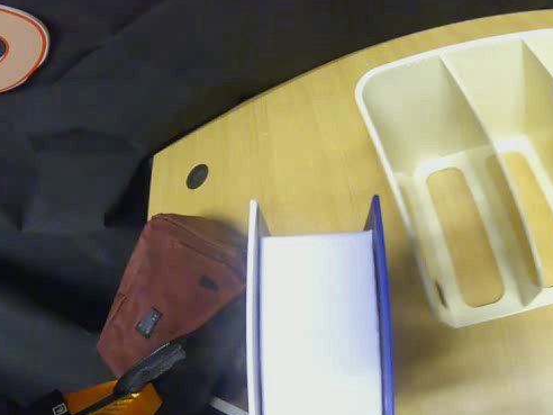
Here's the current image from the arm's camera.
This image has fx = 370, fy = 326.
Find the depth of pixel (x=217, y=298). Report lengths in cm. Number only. 42.6
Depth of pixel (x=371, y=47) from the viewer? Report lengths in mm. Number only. 594
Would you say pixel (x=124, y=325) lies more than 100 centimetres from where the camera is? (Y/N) N
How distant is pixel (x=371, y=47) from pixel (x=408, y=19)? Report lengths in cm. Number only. 10.1
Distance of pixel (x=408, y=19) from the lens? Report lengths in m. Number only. 0.508
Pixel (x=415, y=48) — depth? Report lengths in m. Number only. 0.544
